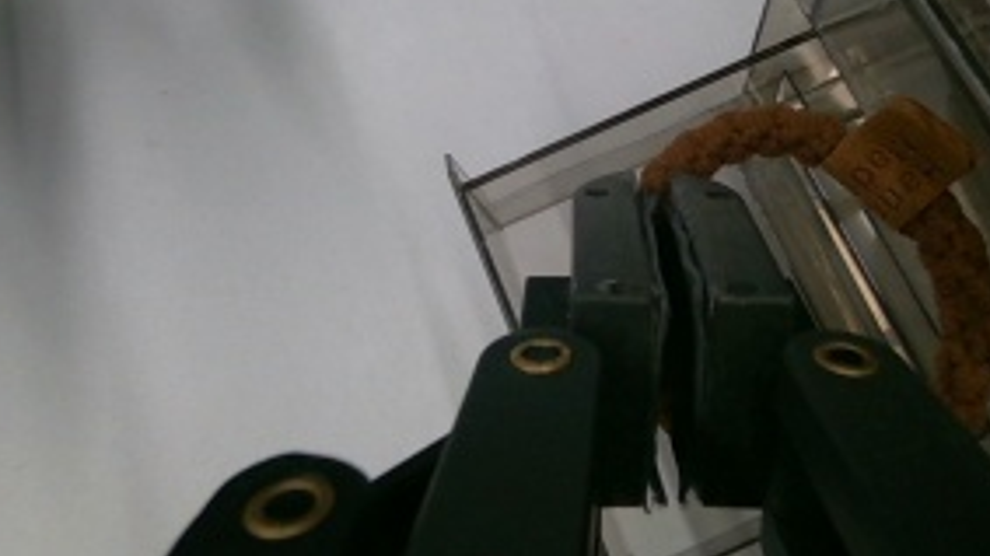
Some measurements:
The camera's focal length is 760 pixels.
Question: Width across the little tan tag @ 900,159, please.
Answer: Something like 0.5 in.

